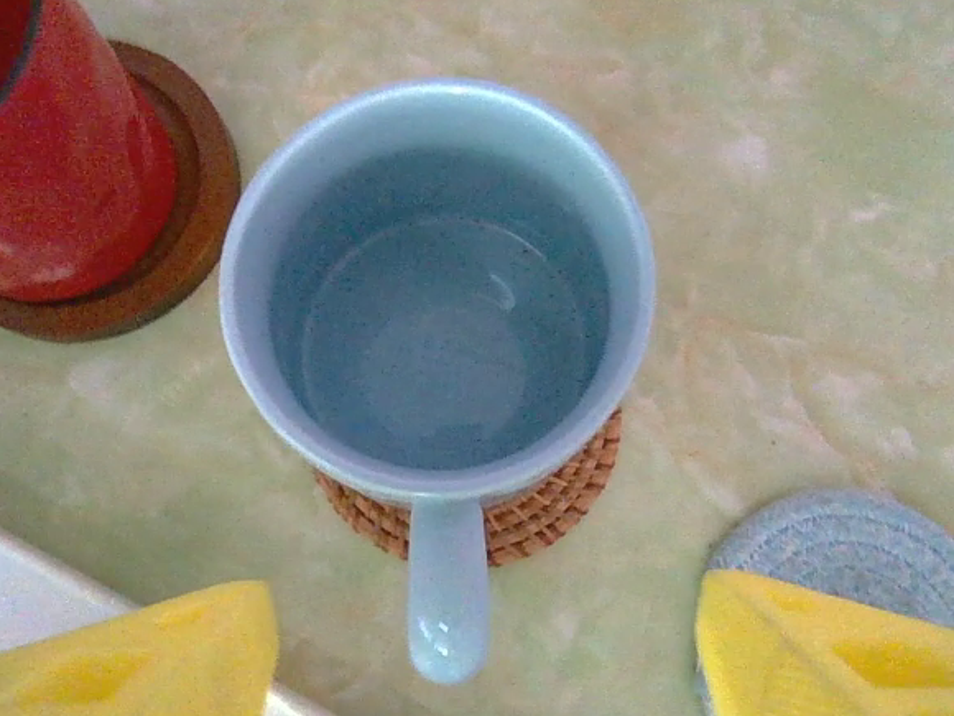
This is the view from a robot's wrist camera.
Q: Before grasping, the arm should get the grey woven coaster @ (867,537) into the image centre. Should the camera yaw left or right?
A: Right
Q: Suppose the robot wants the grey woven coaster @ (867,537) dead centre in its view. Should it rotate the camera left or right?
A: Right
